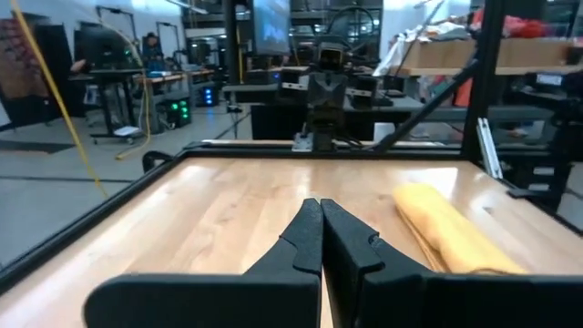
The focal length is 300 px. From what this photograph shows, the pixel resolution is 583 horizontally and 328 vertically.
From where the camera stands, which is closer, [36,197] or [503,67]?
[503,67]

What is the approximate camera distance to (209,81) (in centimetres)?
538.8

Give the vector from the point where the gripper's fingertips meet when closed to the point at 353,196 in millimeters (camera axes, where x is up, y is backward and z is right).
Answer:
(-35, -442, 102)

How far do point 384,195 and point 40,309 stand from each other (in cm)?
51.1

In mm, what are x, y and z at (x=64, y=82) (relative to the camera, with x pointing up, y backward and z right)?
(1331, -4576, -3604)

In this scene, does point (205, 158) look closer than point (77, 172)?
Yes

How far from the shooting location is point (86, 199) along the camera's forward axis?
236.2 cm

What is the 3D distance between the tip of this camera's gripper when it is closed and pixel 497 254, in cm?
29.0

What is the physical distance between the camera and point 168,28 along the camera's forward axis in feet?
16.00

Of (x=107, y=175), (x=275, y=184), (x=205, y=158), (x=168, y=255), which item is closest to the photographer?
(x=168, y=255)

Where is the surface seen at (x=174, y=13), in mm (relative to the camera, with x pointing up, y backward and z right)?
(2593, -4924, -2012)

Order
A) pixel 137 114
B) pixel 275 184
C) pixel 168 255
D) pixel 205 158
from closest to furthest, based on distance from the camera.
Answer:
1. pixel 168 255
2. pixel 275 184
3. pixel 205 158
4. pixel 137 114

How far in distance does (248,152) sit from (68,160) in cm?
348.9

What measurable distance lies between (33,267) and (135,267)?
0.416ft

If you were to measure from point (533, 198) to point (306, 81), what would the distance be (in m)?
0.47

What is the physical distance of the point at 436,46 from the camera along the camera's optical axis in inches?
70.90

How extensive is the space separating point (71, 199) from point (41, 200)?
0.23 metres

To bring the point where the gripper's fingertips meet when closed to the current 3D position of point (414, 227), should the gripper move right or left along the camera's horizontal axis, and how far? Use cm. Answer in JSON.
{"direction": "right", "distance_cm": 16.6}

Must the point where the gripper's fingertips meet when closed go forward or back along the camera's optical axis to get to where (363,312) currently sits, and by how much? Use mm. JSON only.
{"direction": "back", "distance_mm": 47}

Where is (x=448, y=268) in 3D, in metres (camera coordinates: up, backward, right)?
(-0.114, -0.330, 0.174)

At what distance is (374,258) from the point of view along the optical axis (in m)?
0.06

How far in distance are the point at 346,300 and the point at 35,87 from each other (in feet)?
19.67

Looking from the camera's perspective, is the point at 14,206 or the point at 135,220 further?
the point at 14,206

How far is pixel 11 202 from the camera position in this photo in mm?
2347

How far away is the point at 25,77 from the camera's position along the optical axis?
4295mm

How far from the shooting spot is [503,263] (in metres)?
0.29

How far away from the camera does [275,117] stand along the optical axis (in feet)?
5.35
